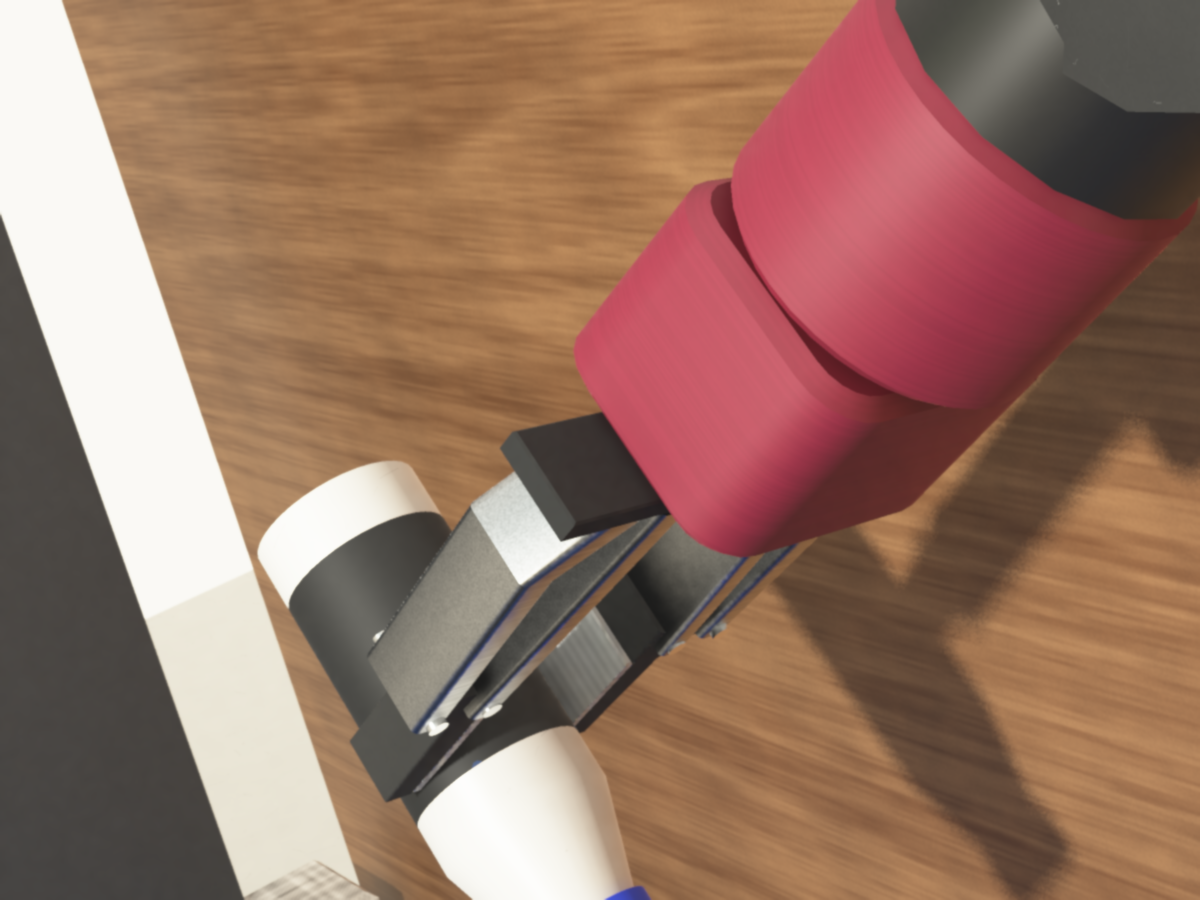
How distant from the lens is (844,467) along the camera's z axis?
420 mm

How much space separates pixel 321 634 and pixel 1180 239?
21.4 centimetres

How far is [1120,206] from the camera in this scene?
379 mm

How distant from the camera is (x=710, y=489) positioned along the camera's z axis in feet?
1.389

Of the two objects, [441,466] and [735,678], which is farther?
[441,466]

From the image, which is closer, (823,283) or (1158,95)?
(1158,95)

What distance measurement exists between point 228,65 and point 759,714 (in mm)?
342

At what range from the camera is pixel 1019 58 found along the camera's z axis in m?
0.367

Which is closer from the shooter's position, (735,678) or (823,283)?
(823,283)

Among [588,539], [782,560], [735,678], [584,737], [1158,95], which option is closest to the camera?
[1158,95]

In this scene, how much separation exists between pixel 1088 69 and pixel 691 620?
0.192m

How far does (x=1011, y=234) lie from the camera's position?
1.250 ft

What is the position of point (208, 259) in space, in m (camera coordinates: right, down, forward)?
(-0.169, -0.082, 1.012)

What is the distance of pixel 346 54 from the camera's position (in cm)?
82.8

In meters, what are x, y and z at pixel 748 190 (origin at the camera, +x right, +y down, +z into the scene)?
(0.026, -0.046, 0.412)

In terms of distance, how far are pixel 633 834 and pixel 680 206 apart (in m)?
0.499

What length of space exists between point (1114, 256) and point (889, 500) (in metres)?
0.084

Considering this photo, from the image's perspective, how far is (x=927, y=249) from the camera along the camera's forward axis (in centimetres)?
38.7

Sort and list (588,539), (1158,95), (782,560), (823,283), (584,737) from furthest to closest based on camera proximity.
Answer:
(584,737) > (782,560) > (588,539) > (823,283) > (1158,95)

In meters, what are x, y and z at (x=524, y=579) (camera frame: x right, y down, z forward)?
(-0.014, 0.024, 0.437)

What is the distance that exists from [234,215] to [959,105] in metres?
0.631

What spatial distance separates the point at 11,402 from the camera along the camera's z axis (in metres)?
1.026

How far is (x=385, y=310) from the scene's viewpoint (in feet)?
2.902
